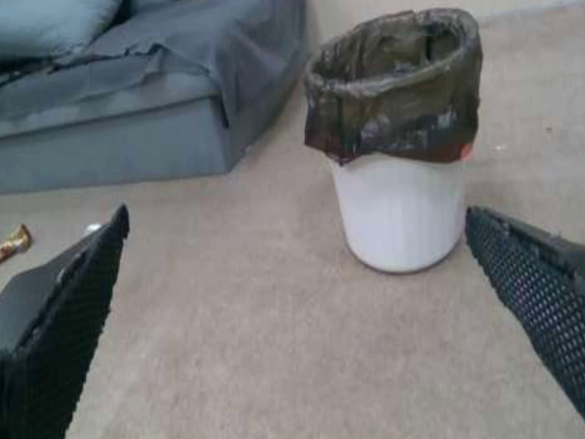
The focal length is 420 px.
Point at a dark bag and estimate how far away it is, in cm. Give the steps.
Location: (390, 85)
Endpoints: (306, 87), (478, 85)
Size in the image = √((478 - 306)² + (87 - 85)²) = 172 px
Real size ≈ 23.8 cm
Depth = focal length × real size / size in the image = 420 × 23.8 / 172 = 58.1 cm
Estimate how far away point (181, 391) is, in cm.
64.6
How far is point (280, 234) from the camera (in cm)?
88.1
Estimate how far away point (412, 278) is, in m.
0.673
